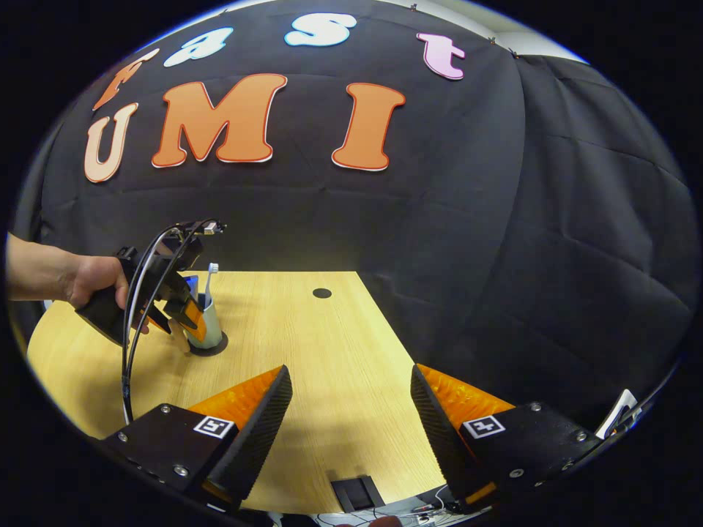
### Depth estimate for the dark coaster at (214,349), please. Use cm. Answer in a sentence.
It's roughly 38.5 centimetres from the lens.

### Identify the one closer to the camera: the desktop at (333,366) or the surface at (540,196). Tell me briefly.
Going with the desktop at (333,366).

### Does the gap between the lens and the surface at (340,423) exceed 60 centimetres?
No.

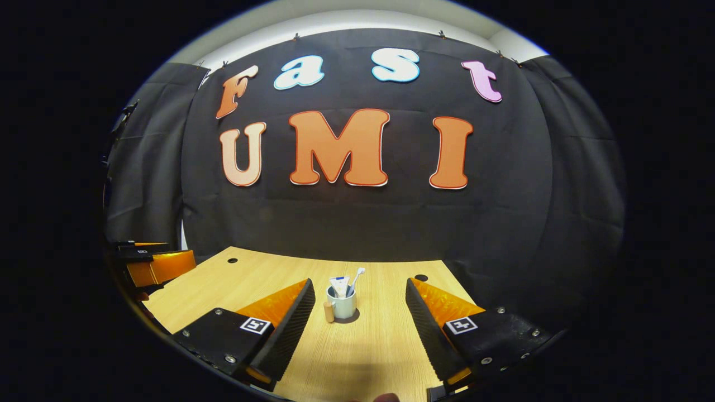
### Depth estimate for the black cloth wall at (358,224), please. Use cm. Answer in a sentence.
It's roughly 64.7 centimetres from the lens.

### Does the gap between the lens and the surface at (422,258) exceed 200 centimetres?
No.

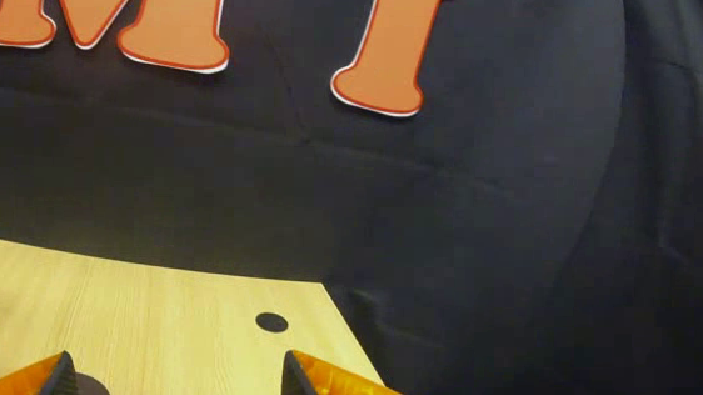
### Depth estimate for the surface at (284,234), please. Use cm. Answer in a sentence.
It's roughly 68.5 centimetres from the lens.

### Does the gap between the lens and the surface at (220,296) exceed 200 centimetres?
No.

